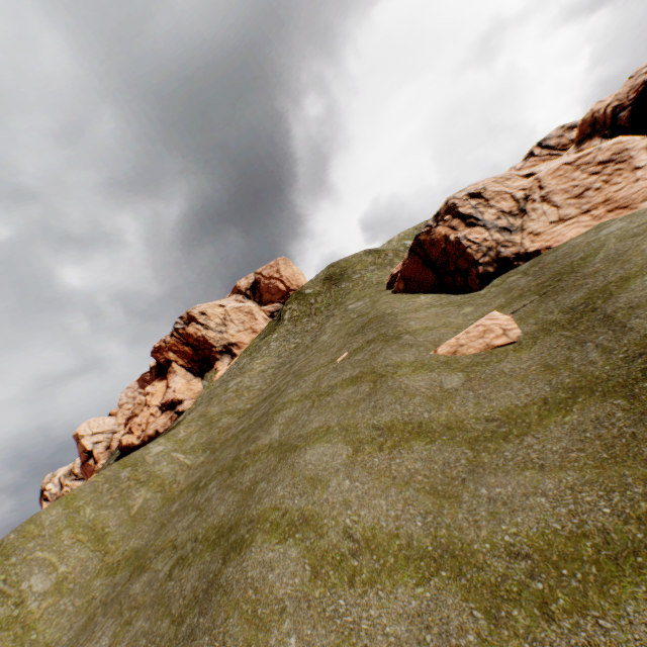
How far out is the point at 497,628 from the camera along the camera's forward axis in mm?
4367

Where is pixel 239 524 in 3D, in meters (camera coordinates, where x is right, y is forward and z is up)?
(-2.38, 9.12, -5.66)

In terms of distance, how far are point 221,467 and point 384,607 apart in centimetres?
1082

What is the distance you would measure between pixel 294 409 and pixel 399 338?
5807 millimetres

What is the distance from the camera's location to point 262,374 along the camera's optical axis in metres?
28.3

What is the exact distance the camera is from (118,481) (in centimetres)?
1803

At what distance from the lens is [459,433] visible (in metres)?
8.16

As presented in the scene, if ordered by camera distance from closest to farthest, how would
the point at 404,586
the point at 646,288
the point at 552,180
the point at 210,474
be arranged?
the point at 404,586, the point at 646,288, the point at 210,474, the point at 552,180

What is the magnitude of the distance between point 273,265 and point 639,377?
1968 inches

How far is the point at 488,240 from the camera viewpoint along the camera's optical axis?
17750 mm

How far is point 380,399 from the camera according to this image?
36.0 feet

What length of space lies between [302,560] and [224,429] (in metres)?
15.9

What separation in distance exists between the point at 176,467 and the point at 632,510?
1992 centimetres

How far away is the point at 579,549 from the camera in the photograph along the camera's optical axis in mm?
4570

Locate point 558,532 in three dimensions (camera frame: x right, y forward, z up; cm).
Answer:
(358, 492, -318)

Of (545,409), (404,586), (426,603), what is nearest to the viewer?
(426,603)

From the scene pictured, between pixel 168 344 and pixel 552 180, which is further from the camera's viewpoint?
pixel 168 344

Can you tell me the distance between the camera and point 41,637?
10922 millimetres

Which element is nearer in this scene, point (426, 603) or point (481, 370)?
point (426, 603)

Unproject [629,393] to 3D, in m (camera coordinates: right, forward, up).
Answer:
(5.57, 5.89, -1.28)

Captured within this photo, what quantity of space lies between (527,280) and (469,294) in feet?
11.9

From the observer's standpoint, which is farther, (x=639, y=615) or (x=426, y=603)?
(x=426, y=603)

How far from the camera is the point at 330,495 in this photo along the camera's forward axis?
8031 mm
